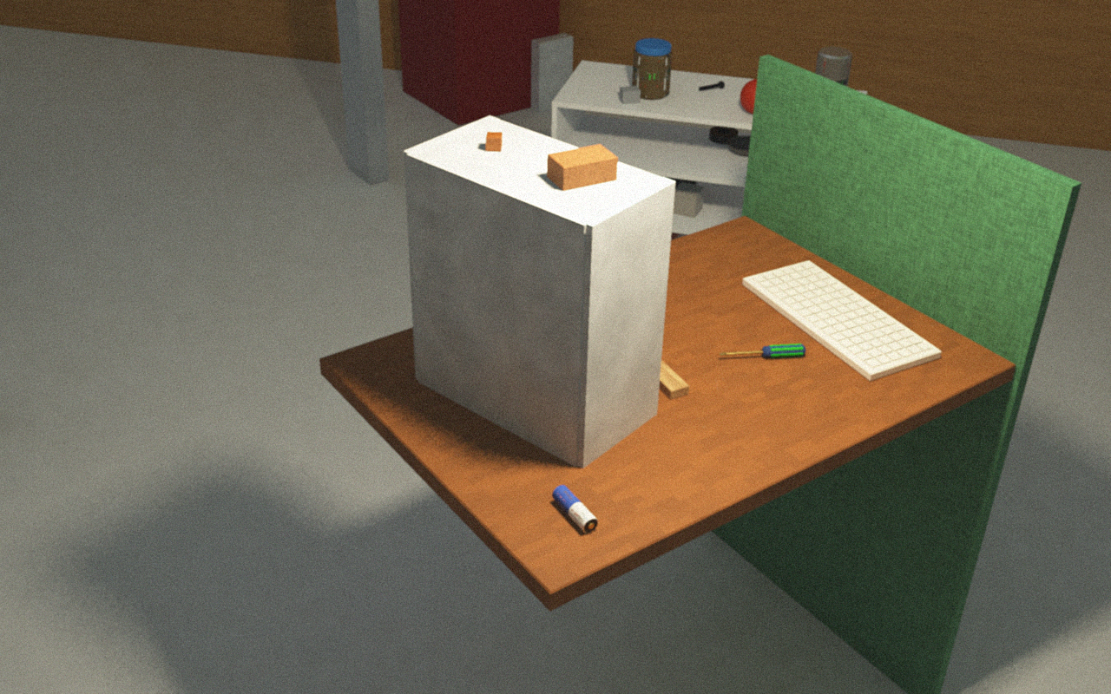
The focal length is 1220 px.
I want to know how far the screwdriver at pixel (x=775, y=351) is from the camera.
Roughly 172 centimetres
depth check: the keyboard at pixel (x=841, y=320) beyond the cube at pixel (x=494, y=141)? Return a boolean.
True
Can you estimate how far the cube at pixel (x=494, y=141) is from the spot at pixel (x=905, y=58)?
Roughly 311 centimetres
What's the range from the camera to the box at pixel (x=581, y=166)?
Roughly 140 centimetres
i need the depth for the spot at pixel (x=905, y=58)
Roughly 422 centimetres
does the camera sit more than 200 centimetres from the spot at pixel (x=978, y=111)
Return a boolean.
True
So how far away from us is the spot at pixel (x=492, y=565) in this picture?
Roughly 241 centimetres
